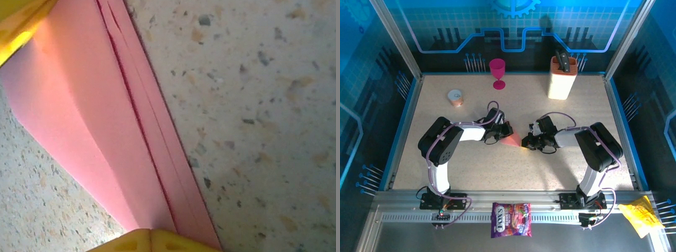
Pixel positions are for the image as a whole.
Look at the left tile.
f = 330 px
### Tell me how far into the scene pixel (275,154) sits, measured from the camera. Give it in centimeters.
around 6.2 centimeters

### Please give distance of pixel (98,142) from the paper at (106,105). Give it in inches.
around 0.6 inches

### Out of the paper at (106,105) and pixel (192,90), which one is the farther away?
the paper at (106,105)

